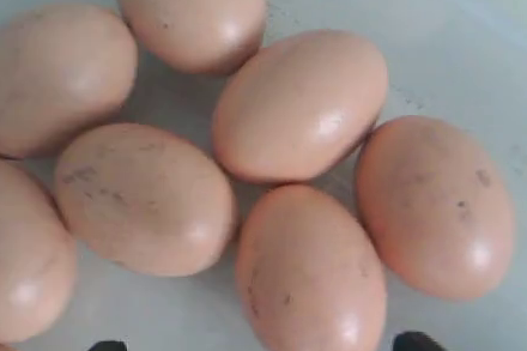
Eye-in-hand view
Q: Please work out how wide the egg at pixel (436, 209) is. Reply in plain English.
A: I'd estimate 42 millimetres.
Q: the depth at the egg at pixel (436, 209)? Reply in plain English.
A: It's about 168 millimetres away.
